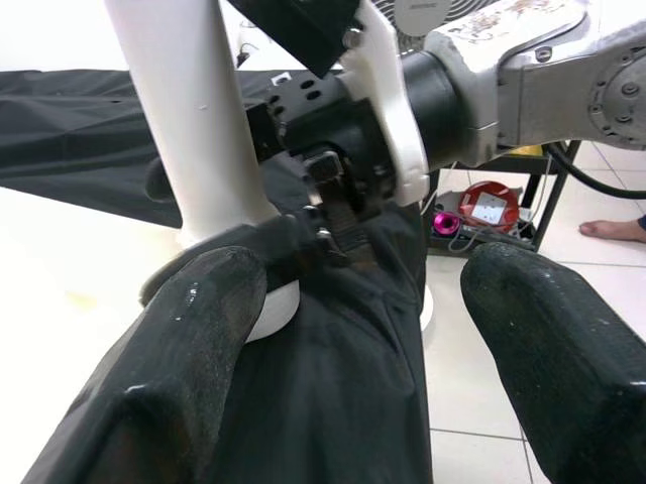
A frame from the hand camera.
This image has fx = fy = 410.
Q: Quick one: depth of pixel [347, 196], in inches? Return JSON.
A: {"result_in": 6.0}
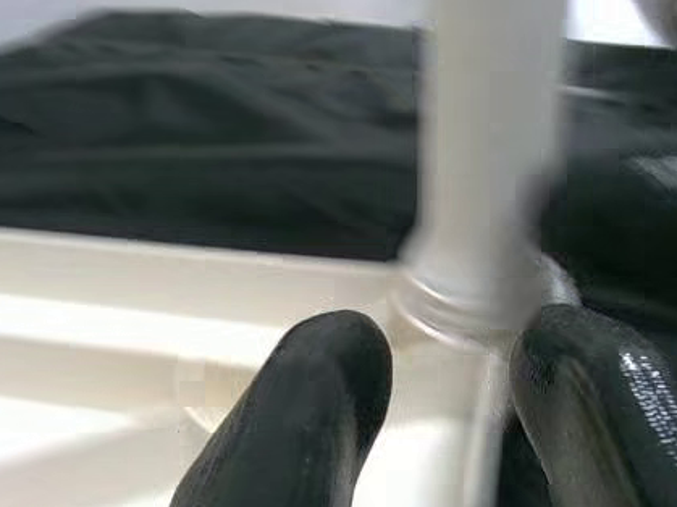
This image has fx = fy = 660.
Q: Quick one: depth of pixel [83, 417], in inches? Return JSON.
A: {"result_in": 8.2}
